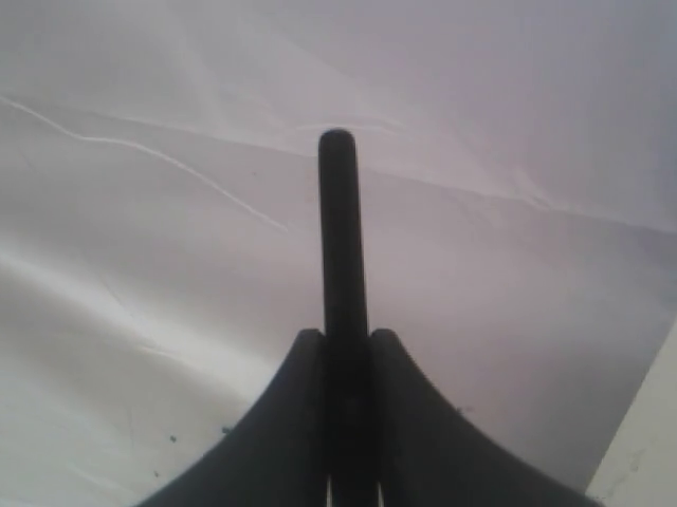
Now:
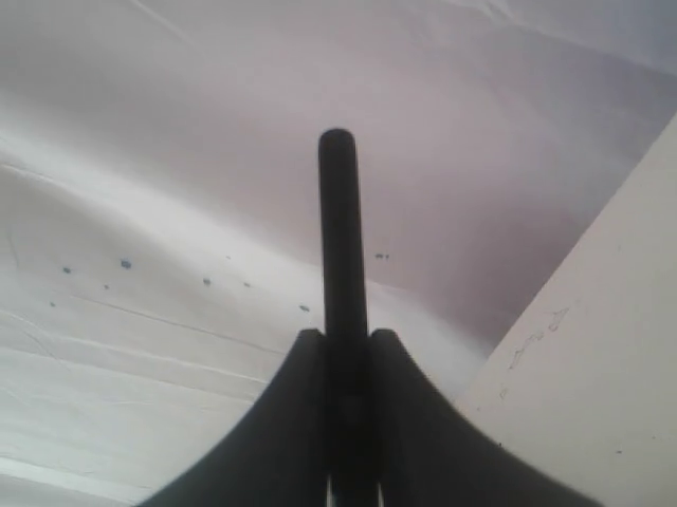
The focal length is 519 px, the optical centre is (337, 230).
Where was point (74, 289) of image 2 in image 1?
[177, 458]
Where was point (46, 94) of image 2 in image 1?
[176, 288]
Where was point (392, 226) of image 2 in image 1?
[467, 379]
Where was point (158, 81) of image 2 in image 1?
[265, 271]
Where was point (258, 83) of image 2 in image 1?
hidden
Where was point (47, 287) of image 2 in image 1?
[153, 457]
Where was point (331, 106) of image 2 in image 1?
[405, 280]
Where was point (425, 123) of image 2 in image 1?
[486, 288]
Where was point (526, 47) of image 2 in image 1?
[561, 225]
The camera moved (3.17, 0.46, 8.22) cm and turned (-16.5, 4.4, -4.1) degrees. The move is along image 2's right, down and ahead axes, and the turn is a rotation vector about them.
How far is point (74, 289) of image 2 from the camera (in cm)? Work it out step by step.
In image 1: (177, 458)
Lens distortion: small
Without the rotation = (177, 458) rotated by (16.5, -4.4, 4.1) degrees = (136, 287)
Parallax in x = 136 - 74 = 62 px
Pixels from centre = 136 - 337 = -201 px
Depth = (focal length * move right - pixels from centre * move ahead) / parallax = (519 * 3.17 - (-201) * 8.22) / 62 = (1645.23 - (-1652.22)) / 62 = 3297.45 / 62 = 53.2 cm
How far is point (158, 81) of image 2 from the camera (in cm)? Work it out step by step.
In image 1: (265, 271)
Lens distortion: small
Without the rotation = (265, 271) rotated by (16.5, -4.4, 4.1) degrees = (224, 112)
Parallax in x = 224 - 158 = 66 px
Pixels from centre = 224 - 337 = -113 px
Depth = (focal length * move right - pixels from centre * move ahead) / parallax = (519 * 3.17 - (-113) * 8.22) / 66 = (1645.23 - (-928.86)) / 66 = 2574.09 / 66 = 39.0 cm
